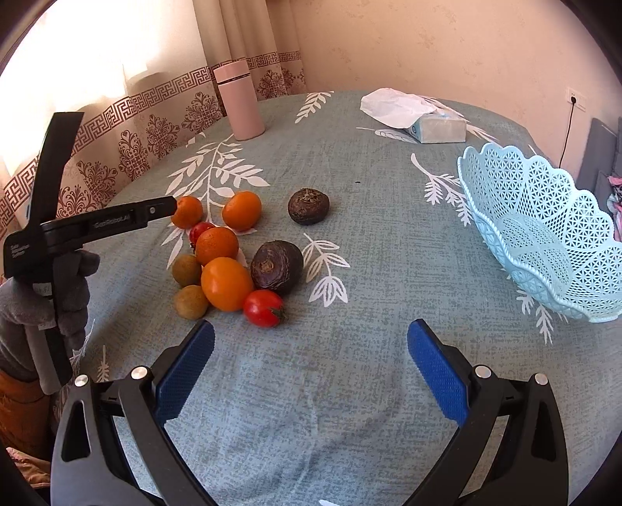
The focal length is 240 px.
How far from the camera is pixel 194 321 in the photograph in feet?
0.548

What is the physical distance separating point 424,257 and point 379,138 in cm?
23.0

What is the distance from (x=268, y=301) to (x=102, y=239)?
0.993 ft

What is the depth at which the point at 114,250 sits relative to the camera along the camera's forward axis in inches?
9.71

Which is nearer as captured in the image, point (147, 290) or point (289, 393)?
point (289, 393)

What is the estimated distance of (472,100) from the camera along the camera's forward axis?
76.3 centimetres

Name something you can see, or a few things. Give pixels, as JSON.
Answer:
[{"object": "blue basket", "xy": [544, 233]}]

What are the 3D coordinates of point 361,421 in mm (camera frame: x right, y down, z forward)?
(29, 90, 105)

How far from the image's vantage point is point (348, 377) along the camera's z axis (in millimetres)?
126

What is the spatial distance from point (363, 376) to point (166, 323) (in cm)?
15.7

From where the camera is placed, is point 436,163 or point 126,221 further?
point 436,163

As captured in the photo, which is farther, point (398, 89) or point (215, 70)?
point (398, 89)

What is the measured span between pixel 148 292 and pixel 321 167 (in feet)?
0.806

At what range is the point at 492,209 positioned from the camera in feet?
0.612

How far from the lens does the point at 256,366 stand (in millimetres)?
138

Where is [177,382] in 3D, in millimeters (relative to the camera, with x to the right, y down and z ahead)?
(-47, 46, 69)

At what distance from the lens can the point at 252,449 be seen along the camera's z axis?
10.1 cm

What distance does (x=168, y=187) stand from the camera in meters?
0.325
